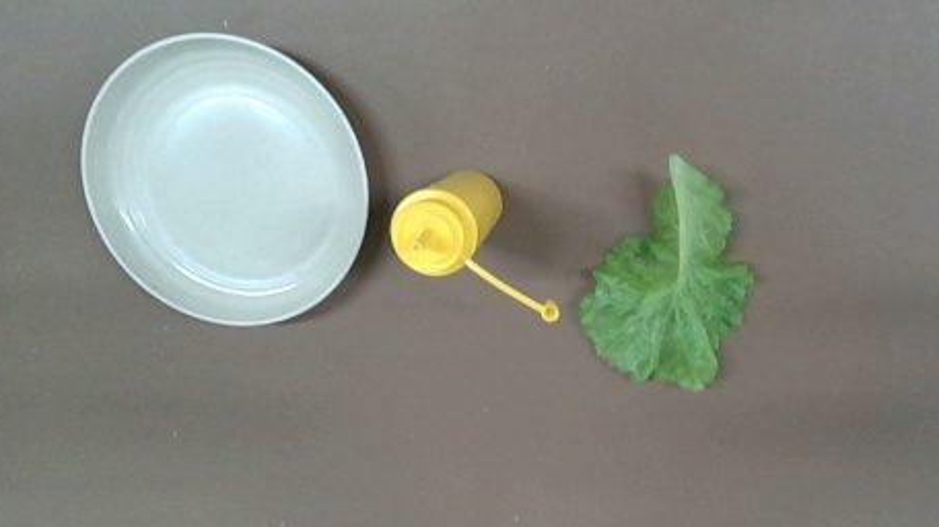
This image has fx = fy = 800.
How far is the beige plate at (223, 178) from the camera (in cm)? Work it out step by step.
Real size ≈ 20.2 cm
Edges: (115, 69), (335, 289)
Size in pixels = √((335 − 115)² + (289 − 69)²) = 311 px
Depth = focal length × real size / size in pixels = 800 × 20.2 / 311 = 52.0 cm
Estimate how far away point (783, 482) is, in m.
0.626
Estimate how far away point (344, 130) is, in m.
0.536
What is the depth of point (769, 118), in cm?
54.6
